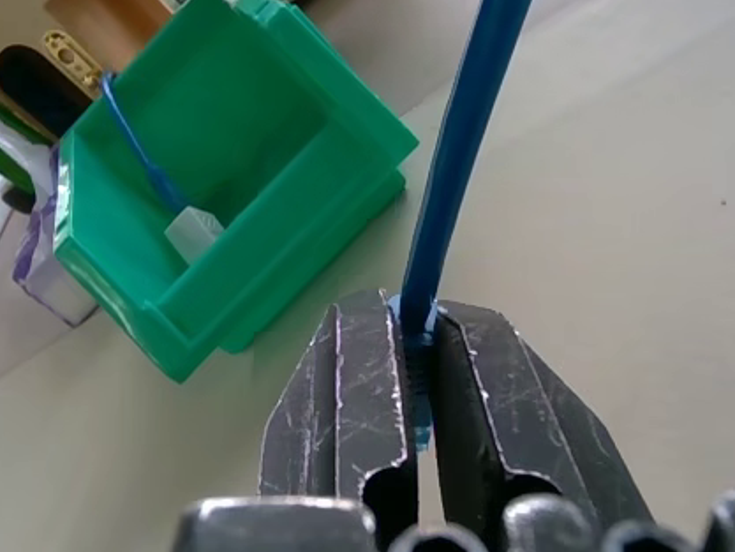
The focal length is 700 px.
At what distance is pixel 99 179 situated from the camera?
0.316m

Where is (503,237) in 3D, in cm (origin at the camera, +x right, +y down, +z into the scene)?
(4.2, -1.2, 21.9)

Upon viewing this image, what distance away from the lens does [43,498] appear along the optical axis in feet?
1.036

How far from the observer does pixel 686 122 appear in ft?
0.643

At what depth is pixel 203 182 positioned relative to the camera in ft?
1.244

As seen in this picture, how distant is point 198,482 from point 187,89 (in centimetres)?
20.7

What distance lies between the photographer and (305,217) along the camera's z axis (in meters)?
0.256

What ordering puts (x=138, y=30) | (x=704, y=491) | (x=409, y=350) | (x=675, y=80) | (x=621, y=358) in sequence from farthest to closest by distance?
(x=138, y=30) → (x=675, y=80) → (x=621, y=358) → (x=704, y=491) → (x=409, y=350)

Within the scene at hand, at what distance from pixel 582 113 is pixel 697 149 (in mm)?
46

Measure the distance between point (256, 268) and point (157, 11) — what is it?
344 millimetres

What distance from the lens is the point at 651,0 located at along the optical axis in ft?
0.772

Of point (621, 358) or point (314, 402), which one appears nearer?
point (314, 402)

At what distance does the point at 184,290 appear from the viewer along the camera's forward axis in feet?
0.823

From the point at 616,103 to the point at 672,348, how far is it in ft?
0.299

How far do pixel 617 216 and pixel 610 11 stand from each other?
0.094m

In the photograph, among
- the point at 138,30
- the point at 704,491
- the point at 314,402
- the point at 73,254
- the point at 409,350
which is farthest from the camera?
the point at 138,30

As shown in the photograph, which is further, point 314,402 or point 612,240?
point 612,240

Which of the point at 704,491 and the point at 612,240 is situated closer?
the point at 704,491

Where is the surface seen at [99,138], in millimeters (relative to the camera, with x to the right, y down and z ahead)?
(-131, -67, 340)

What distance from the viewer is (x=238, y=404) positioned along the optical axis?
0.265m

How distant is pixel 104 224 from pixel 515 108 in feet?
0.553

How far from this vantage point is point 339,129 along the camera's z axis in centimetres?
25.4

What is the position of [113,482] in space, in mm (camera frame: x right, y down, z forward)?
(-107, 87, 287)
